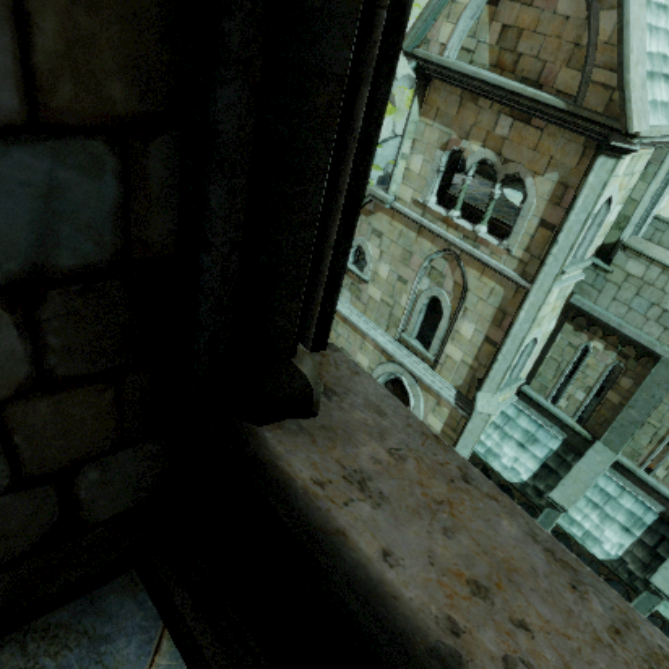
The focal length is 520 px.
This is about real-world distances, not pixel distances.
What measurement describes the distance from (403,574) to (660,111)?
13.6 m

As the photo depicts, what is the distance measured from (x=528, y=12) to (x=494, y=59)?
46.1 inches

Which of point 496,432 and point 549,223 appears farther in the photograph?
point 496,432

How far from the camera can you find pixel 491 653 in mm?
1094

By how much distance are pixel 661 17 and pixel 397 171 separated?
7124 mm

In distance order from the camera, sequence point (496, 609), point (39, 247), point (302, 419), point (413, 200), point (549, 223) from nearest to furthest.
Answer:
point (39, 247), point (496, 609), point (302, 419), point (549, 223), point (413, 200)

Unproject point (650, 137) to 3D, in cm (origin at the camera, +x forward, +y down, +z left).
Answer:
(1124, -418, -673)

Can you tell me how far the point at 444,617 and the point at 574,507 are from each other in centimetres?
1713

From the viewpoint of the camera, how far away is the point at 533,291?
44.3 feet

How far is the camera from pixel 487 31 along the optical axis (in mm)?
12926

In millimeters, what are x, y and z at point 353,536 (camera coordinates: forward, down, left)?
(1236, 487, -45)

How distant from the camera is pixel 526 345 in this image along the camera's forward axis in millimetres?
16083

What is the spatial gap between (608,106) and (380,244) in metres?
7.80

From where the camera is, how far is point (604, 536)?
15.4 meters

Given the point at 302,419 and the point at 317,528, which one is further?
the point at 302,419

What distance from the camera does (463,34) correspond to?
13212mm

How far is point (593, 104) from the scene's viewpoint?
1128 cm

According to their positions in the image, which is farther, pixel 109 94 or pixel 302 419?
pixel 302 419

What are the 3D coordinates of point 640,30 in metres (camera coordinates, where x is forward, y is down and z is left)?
(10.35, -5.92, -5.98)

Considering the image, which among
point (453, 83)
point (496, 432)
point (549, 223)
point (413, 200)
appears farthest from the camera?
point (496, 432)

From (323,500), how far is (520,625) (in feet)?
1.74

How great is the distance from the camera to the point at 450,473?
158 cm

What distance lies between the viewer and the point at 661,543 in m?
14.7
